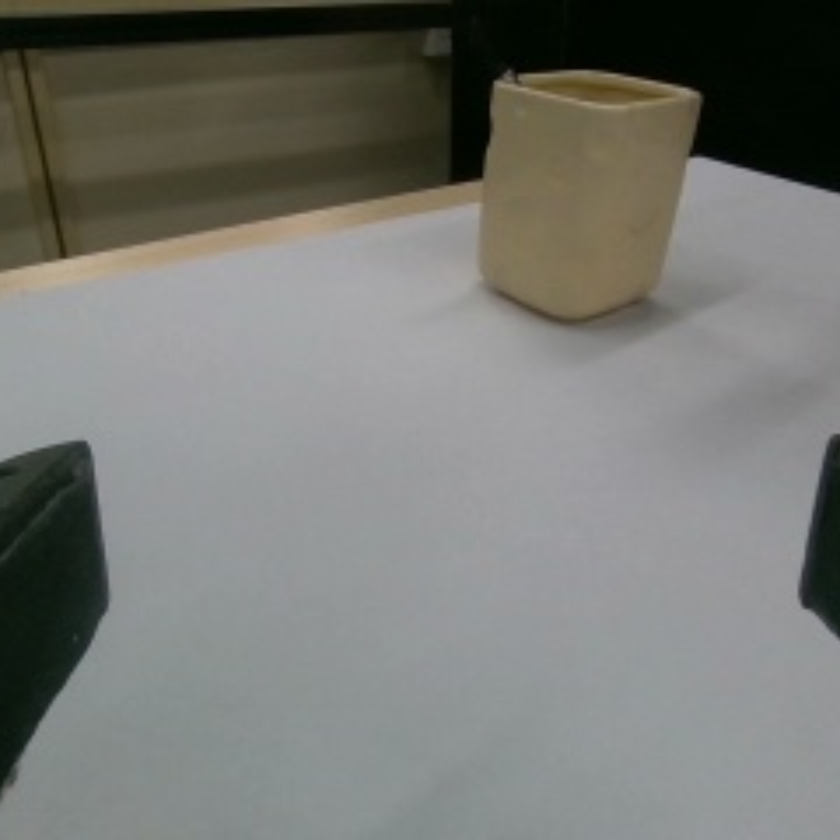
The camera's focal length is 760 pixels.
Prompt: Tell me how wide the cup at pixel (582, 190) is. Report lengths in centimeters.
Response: About 9.7 cm.

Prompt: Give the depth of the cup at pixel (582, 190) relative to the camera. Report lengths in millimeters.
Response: About 352 mm.

